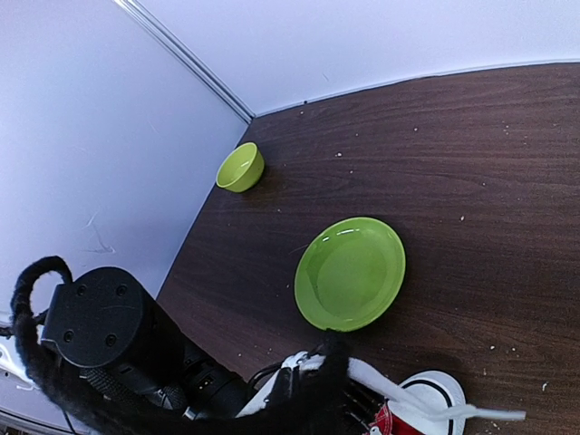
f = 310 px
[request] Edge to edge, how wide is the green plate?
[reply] 5.9 in
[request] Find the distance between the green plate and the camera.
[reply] 14.6 in
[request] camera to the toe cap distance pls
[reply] 8.0 in
